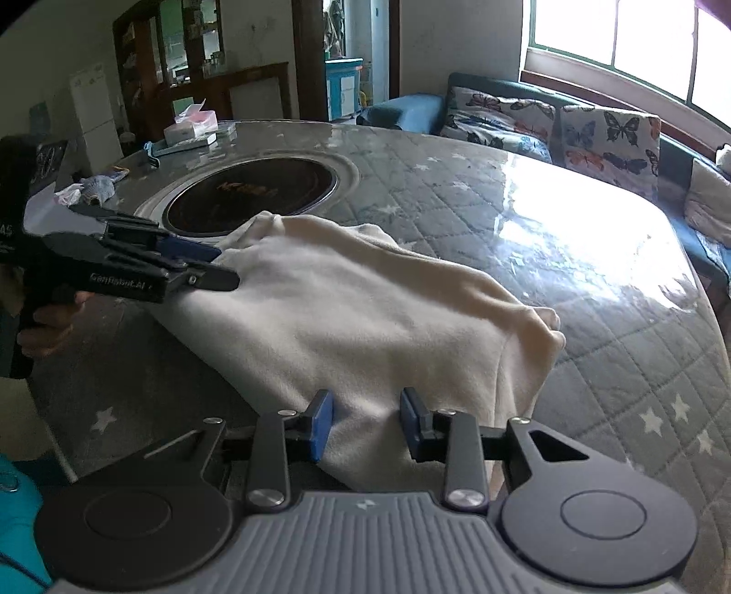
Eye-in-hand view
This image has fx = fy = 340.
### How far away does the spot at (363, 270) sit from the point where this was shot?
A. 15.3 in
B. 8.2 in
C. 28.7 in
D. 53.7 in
B. 8.2 in

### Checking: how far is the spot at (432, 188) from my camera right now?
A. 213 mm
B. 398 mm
B. 398 mm

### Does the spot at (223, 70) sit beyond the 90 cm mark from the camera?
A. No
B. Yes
B. Yes

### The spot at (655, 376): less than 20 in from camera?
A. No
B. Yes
B. Yes

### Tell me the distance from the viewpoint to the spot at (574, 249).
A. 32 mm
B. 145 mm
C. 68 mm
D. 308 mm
D. 308 mm

